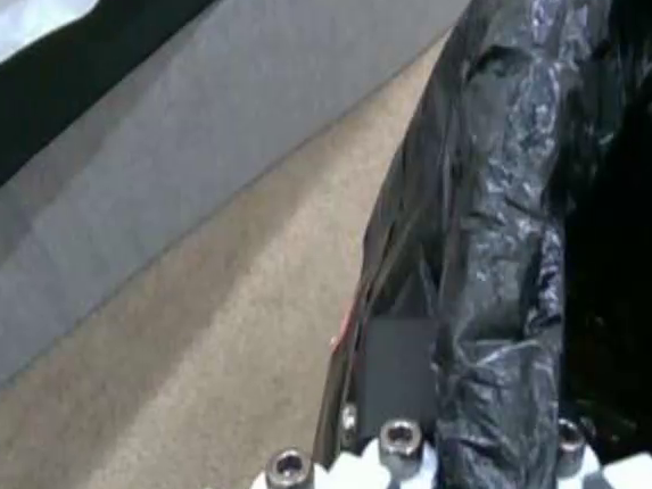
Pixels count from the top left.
- Please tell me the depth of the spot at column 6, row 253 as seen from the camera. Reply in plain English.
- The photo places the spot at column 6, row 253 at a depth of 47.0 cm.
- Say the depth of the spot at column 153, row 193. Reply in plain English.
- Looking through the camera, the spot at column 153, row 193 is about 55.2 cm away.
- How far apart, point to point, are the spot at column 413, row 201 and the spot at column 320, row 43? Reply in plain English.
- The 3D distance between the spot at column 413, row 201 and the spot at column 320, row 43 comes to 50.5 cm.
- Please tell me whether the spot at column 245, row 101 or the spot at column 512, row 466 is farther from the camera. Reply in plain English.
- Seen from the camera, of the spot at column 245, row 101 and the spot at column 512, row 466 the further one is the spot at column 245, row 101.
- Work out how much farther the spot at column 320, row 43 lies from the camera than the spot at column 483, row 273 does. Reply in plain English.
- Along the viewing axis, the spot at column 320, row 43 lies beyond the spot at column 483, row 273 by 51.9 cm.
- I want to know how far the spot at column 413, row 201 is from the camera. Reply in plain English.
- From the lens, the spot at column 413, row 201 is about 13.6 cm away.
